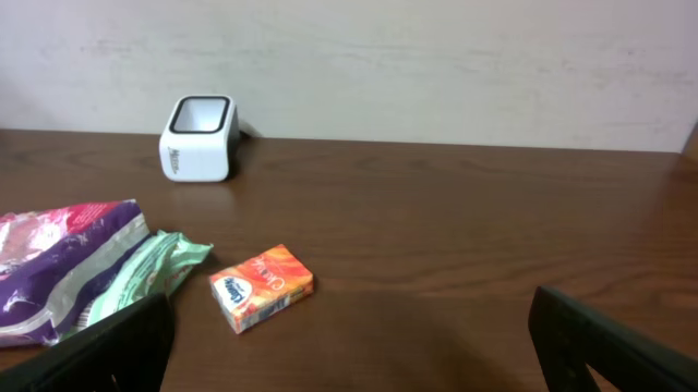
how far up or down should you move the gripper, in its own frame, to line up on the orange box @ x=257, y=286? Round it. 12cm down.
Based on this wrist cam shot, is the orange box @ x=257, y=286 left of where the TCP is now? Yes.
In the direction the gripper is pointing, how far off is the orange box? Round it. 16cm.
